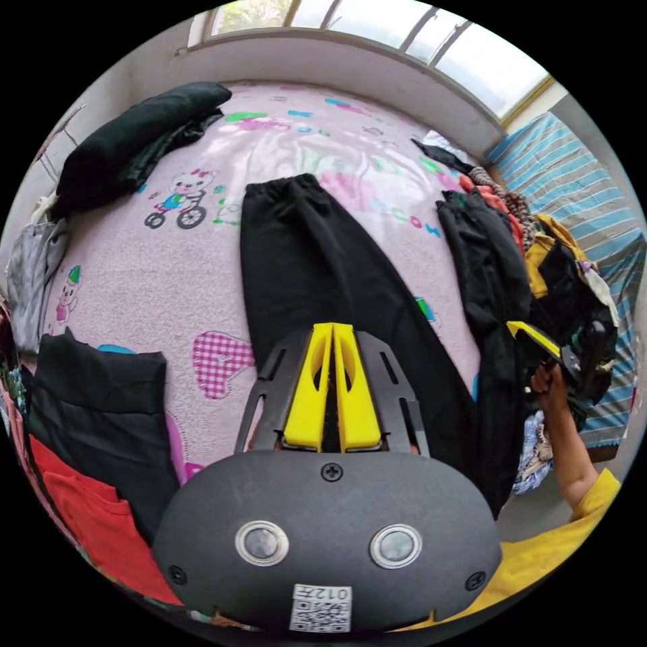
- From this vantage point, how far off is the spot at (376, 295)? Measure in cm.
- Approximately 30cm
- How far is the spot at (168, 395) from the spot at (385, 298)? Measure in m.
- Approximately 0.35m
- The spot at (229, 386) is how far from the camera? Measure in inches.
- Approximately 9in
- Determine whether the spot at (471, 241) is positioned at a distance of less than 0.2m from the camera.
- No
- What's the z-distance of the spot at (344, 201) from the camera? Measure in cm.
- Approximately 35cm
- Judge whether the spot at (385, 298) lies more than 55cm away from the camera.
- No
